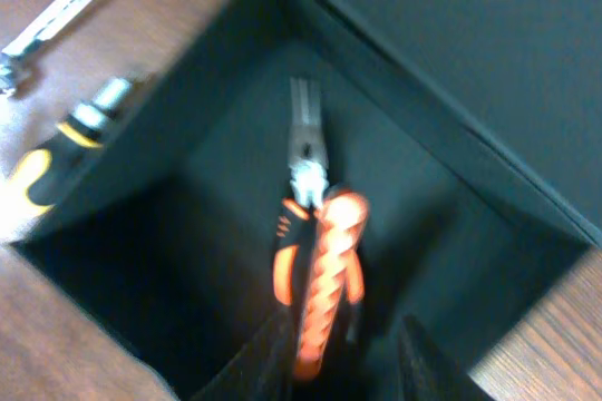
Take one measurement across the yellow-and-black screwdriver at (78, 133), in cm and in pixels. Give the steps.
Real span ≈ 10.9 cm
Opposite edges: (16, 206), (128, 76)
Span in pixels = √((128 − 16)² + (206 − 76)²) = 172 px
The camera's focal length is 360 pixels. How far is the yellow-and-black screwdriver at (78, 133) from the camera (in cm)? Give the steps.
Distance = focal length × real span / span in pixels = 360 × 10.9 / 172 = 22.8 cm
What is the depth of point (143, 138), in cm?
18.7
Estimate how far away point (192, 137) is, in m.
0.229
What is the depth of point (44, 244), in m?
0.178
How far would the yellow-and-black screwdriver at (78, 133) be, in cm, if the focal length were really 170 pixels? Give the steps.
Distance = focal length × real span / span in pixels = 170 × 10.9 / 172 = 10.8 cm
